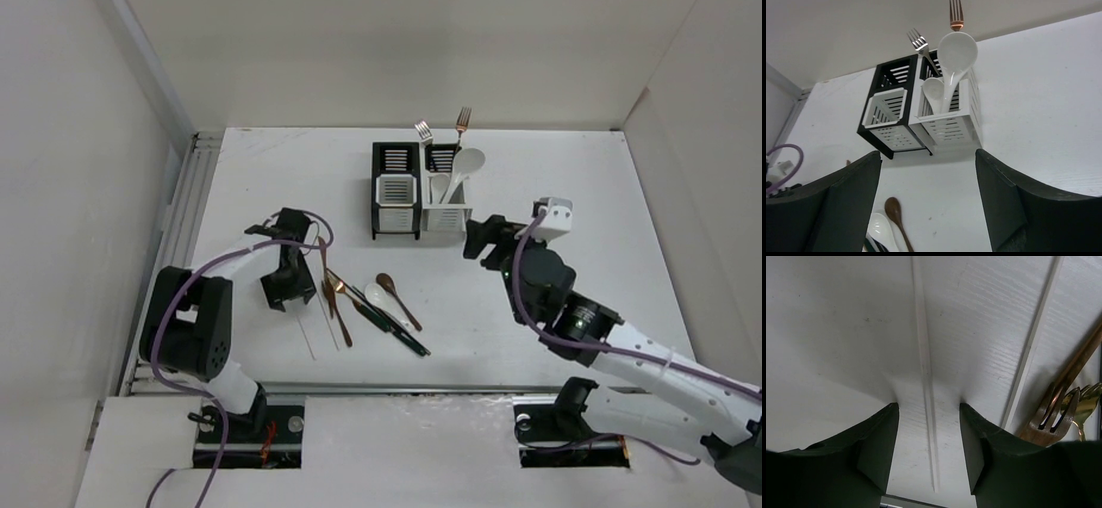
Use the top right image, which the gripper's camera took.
How far is the silver fork located at (x=918, y=39) from the end of the gripper fingers (millimetres)?
347 mm, roughly.

If I wanted my jaws lined up with the copper fork located at (x=955, y=13), how far would I slide sideways (millimetres)?
46 mm to the right, approximately.

Can you confirm the taller white soup spoon located at (x=956, y=52) lies to the right of the end effector?
Yes

